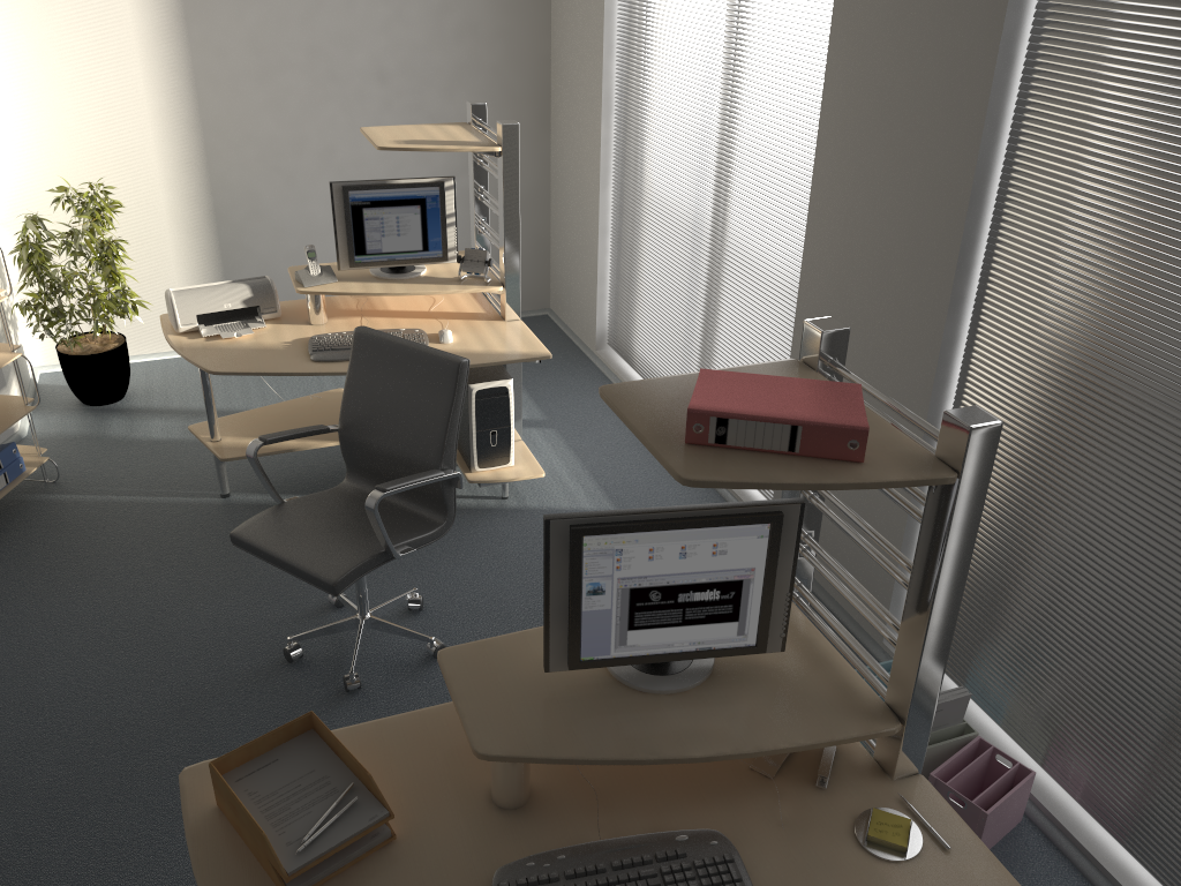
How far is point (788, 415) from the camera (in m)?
1.909
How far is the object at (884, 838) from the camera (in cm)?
201.7
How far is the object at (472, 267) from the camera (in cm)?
440.0
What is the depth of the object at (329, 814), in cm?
194.4
